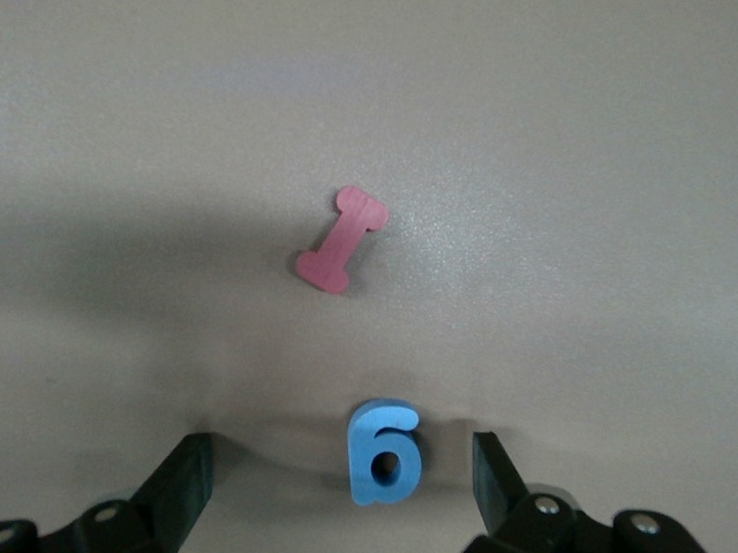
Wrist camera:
**Question:** Could you tell me how long the blue g-like letter at <381, 425> is in the real world? (Unit: millimeters)
**Answer:** 33 mm

**Question:** In the real world, how wide is the blue g-like letter at <381, 425>? (Unit: millimeters)
**Answer:** 22 mm

